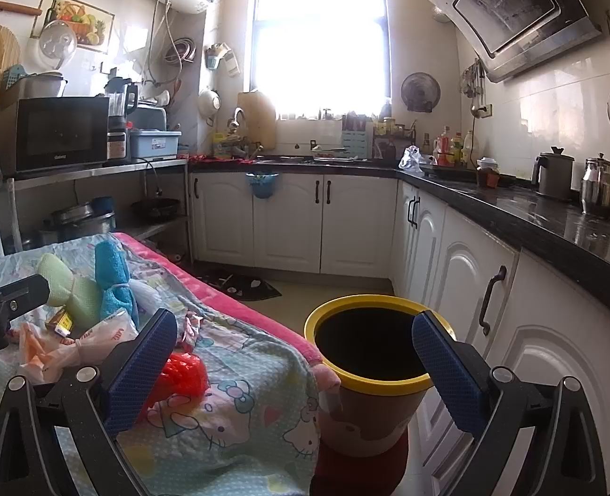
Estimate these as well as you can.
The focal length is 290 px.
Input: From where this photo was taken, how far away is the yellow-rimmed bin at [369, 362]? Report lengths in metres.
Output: ~0.61 m
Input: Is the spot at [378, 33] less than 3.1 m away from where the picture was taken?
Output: yes
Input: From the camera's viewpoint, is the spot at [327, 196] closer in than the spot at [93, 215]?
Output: no
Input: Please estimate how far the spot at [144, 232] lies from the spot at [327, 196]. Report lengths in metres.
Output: ~1.00 m
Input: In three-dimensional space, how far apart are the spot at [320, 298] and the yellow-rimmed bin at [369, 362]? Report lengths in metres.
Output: ~1.04 m
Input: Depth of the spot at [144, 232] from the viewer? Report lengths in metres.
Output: ~1.33 m
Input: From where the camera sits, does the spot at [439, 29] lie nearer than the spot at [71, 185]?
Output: no
